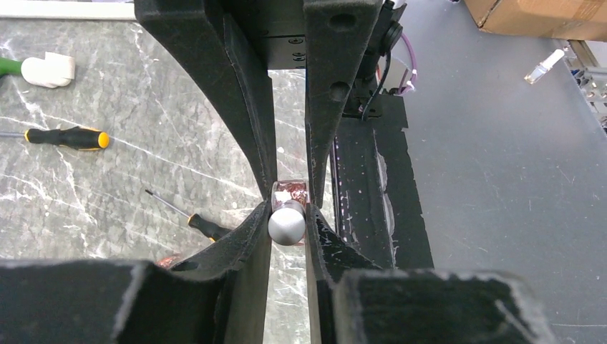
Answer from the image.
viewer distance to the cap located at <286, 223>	12.4 centimetres.
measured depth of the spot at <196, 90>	48.7 centimetres.
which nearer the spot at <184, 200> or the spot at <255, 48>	The spot at <255, 48>.
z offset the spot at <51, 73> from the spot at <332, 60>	32.9 centimetres.
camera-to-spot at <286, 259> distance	38.8 centimetres.
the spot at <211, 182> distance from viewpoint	42.2 centimetres.
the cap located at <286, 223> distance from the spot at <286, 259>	27.7 centimetres.
